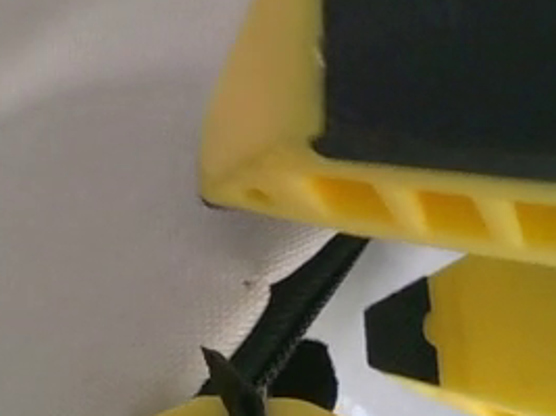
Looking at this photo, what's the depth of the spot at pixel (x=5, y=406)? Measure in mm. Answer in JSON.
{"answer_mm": 178}

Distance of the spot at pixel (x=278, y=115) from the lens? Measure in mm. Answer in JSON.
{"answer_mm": 89}

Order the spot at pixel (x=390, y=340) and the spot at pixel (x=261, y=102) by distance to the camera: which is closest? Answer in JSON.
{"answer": "spot at pixel (x=261, y=102)"}

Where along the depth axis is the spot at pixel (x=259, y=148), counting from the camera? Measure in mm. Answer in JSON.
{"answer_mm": 90}

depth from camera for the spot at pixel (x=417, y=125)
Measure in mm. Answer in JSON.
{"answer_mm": 76}

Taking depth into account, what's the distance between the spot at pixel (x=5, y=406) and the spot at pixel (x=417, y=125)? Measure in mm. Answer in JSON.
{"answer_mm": 135}

